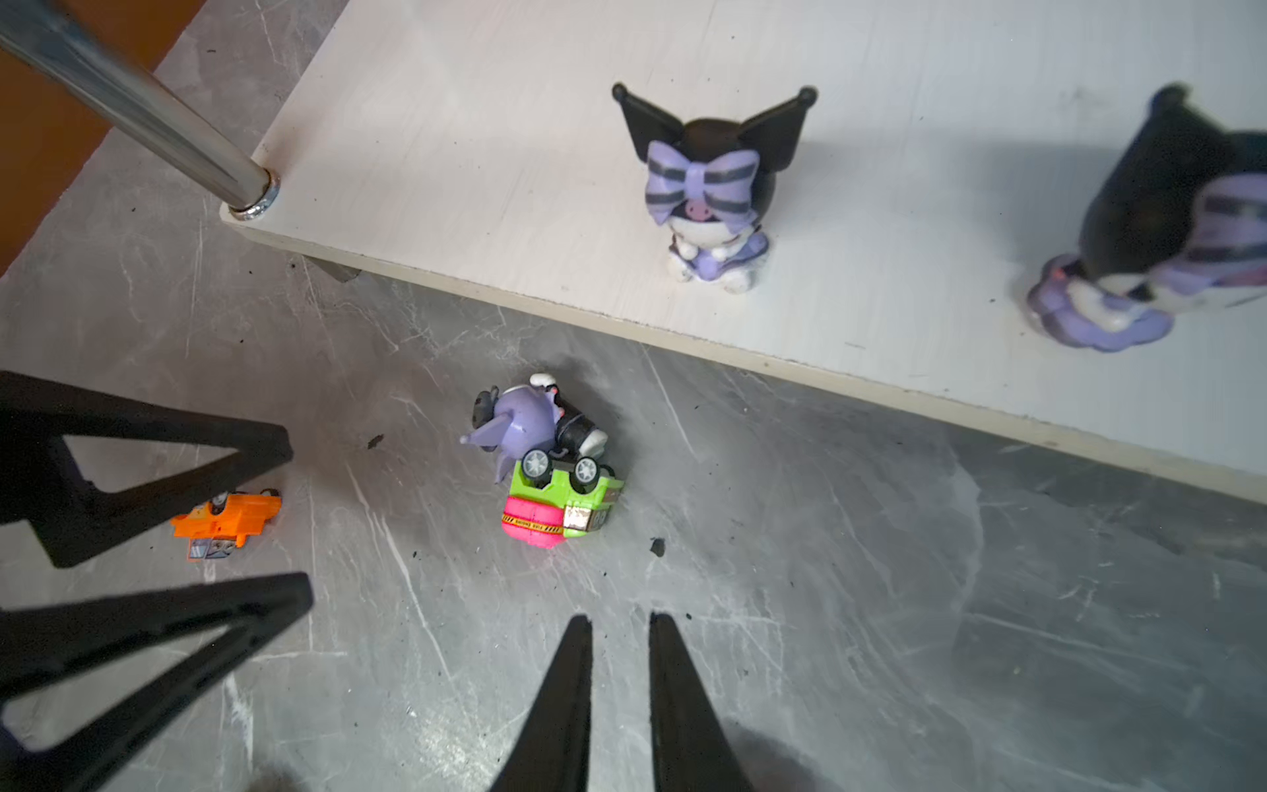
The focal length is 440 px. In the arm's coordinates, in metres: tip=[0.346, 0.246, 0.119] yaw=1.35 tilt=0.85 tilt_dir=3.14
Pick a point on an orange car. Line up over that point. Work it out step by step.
Orange car: pixel (226, 517)
Spot straight below the gripper: (673, 598)
Error right in the picture ≈ -0.223 m
Error up in the picture ≈ 0.035 m
Picture right, in the arm's axes = (cos(yaw), sin(yaw)) = (cos(1.35), sin(1.35)) = (0.219, 0.976)
Picture up, in the arm's axes = (-sin(yaw), cos(yaw)) = (-0.976, 0.219)
Move = error right × picture right + error up × picture up = -0.223 × (0.219, 0.976) + 0.035 × (-0.976, 0.219) = (-0.083, -0.210) m
Goal = tip + move = (0.346, 0.246) + (-0.083, -0.210) = (0.263, 0.036) m
Distance to move = √((-0.083)² + (-0.210)²) = 0.226 m
Lined up before moving (within 0.02 m)? 0.226 ≥ 0.02, so no
